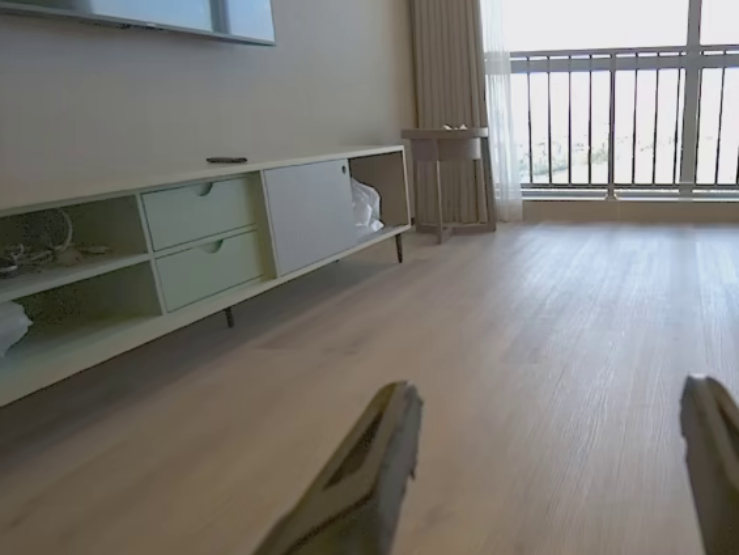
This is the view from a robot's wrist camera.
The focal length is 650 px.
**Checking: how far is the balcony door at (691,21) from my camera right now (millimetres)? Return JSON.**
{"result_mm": 3117}

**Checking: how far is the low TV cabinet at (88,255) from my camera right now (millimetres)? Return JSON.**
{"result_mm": 1647}

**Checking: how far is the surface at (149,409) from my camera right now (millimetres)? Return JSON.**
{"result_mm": 1648}

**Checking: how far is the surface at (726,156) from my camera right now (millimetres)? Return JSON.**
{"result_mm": 3172}

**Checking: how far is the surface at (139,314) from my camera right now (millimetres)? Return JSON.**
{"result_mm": 1726}

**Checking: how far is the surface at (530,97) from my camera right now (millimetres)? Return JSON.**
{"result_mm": 3627}

